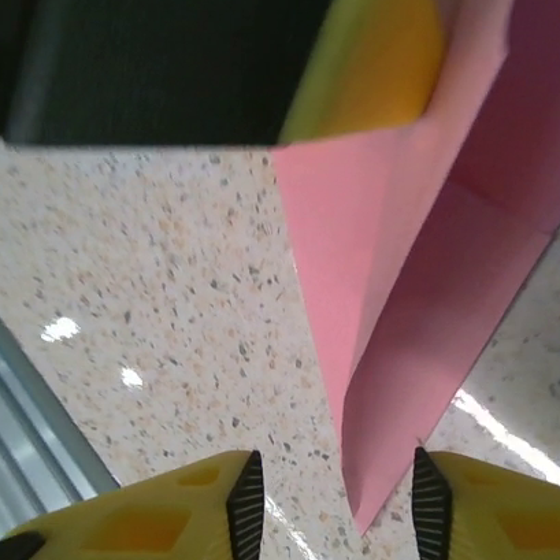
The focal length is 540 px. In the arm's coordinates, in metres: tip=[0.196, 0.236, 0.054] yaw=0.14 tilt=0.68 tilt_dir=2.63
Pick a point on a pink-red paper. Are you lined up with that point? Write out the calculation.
Pink-red paper: pixel (415, 251)
Going straight down, the gripper lands at: (441, 405)
Error right in the image ≈ -0.007 m
Error up in the image ≈ 0.038 m
Image right, in the arm's axes = (cos(yaw), sin(yaw)) = (cos(0.14), sin(0.14)) = (0.990, 0.140)
Image up, in the arm's axes = (-sin(yaw), cos(yaw)) = (-0.140, 0.990)
Move = error right × image right + error up × image up = -0.007 × (0.990, 0.140) + 0.038 × (-0.140, 0.990) = (-0.012, 0.037) m
Target = tip + move = (0.196, 0.236) + (-0.012, 0.037) = (0.184, 0.273) m
Length of the move = √((-0.012)² + 0.037²) = 0.039 m
Lined up (within 0.02 m)? 0.039 ≥ 0.02, so no
